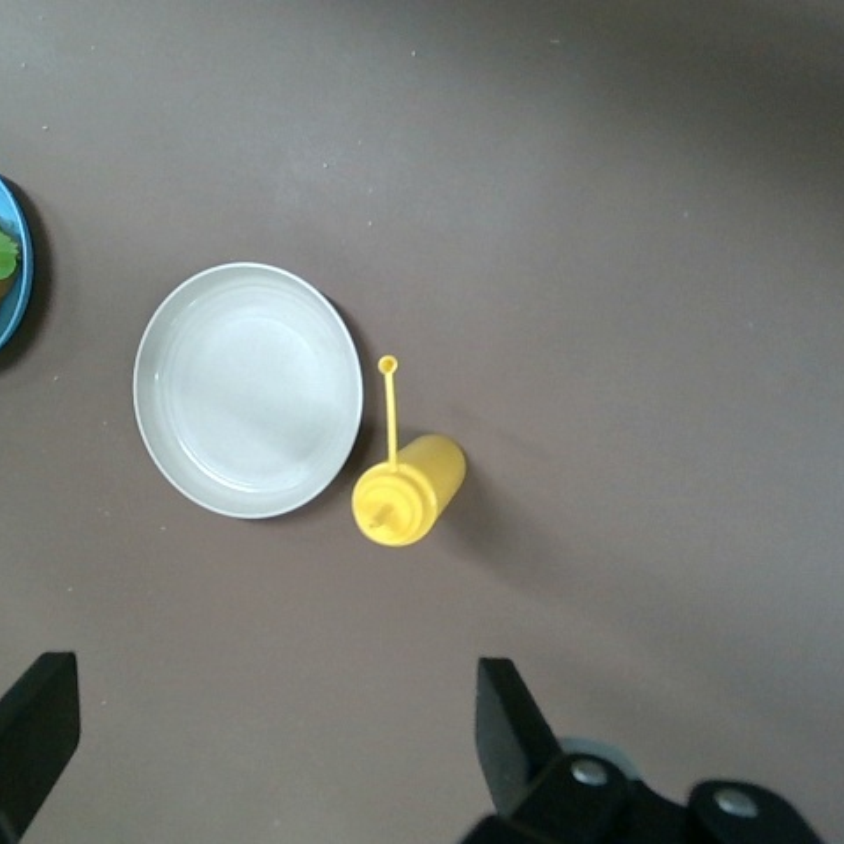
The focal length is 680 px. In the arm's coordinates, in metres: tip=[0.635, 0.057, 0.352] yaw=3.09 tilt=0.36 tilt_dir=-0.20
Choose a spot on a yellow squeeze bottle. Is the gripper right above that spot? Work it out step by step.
Yellow squeeze bottle: at (400, 496)
Where the gripper would land: (477, 476)
Gap right in the image ≈ -0.021 m
Gap up in the image ≈ 0.008 m (measured parallel to the ground, though from here the point appears below the landing spot)
Image right, in the arm's axes = (cos(yaw), sin(yaw)) = (cos(3.09), sin(3.09)) = (-0.999, 0.052)
Image up, in the arm's axes = (-sin(yaw), cos(yaw)) = (-0.052, -0.999)
Move = gap right × image right + gap up × image up = -0.021 × (-0.999, 0.052) + 0.008 × (-0.052, -0.999) = (0.021, -0.009) m
Goal = tip + move = (0.635, 0.057) + (0.021, -0.009) = (0.656, 0.048) m
Length of the move = √(0.021² + (-0.009)²) = 0.023 m
Lined up (within 0.02 m)? 0.023 ≥ 0.02, so no
